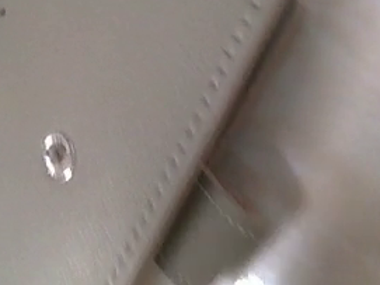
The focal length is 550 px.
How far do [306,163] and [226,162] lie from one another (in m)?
0.018

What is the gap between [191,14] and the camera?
9.3 cm

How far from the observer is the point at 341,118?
103 mm

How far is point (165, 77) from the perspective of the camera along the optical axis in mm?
96

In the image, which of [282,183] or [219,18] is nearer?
[219,18]

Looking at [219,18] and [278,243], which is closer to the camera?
[219,18]

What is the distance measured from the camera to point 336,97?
10.3cm

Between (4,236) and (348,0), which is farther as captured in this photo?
(4,236)

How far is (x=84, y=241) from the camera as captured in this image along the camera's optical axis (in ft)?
0.350

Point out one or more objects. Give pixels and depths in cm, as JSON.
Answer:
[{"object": "holder", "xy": [102, 117], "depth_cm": 10.4}]

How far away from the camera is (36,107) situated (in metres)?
0.116

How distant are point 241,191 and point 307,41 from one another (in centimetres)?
3.4

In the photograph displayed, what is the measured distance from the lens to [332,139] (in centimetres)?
10.4

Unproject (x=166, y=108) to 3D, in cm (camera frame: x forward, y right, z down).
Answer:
(9.6, -0.4, -0.6)

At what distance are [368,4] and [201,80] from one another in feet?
0.116

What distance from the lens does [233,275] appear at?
0.117 metres

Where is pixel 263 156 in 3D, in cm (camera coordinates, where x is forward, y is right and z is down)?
(11.2, 1.5, 0.3)
